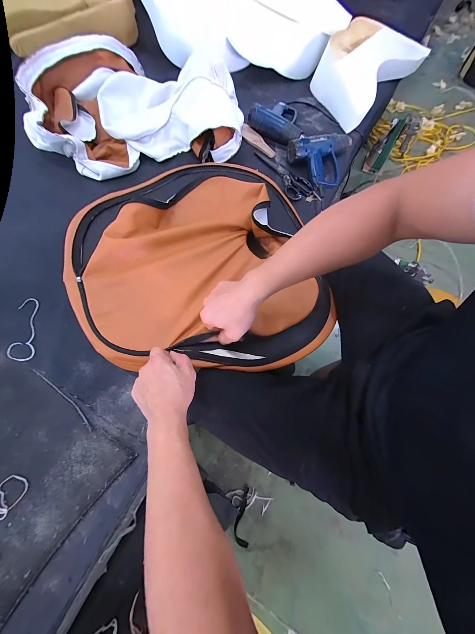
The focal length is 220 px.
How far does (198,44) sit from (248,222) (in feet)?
3.866

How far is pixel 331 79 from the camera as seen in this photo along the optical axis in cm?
96.1

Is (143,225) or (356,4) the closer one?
(143,225)

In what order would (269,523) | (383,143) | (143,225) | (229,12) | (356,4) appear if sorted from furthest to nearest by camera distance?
(356,4), (383,143), (229,12), (269,523), (143,225)

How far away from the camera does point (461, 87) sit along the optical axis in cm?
150.9

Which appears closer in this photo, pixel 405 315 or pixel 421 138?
pixel 405 315

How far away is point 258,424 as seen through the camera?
37.8 centimetres

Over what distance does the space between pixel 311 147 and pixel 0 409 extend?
117.8cm

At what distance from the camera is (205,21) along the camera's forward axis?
3.148ft

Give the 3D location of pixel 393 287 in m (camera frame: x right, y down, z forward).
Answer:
(0.319, -0.061, 0.456)

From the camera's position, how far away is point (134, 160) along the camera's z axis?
875 mm

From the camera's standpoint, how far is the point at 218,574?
0.201 meters

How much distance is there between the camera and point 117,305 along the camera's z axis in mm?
430

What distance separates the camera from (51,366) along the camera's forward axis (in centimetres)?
58.7

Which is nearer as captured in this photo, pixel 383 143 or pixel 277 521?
pixel 277 521

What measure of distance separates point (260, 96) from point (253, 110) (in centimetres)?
30.2

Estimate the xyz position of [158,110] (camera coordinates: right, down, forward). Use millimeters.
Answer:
(-304, -795, 859)

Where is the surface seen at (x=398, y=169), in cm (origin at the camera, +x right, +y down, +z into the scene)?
(93.8, -85.8, 130.1)

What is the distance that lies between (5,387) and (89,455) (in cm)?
28.7

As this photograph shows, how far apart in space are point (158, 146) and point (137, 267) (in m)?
0.680

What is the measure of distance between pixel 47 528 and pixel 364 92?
6.046 ft

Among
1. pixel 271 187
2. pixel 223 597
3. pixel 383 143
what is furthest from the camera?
pixel 383 143

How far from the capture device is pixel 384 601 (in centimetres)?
66.0
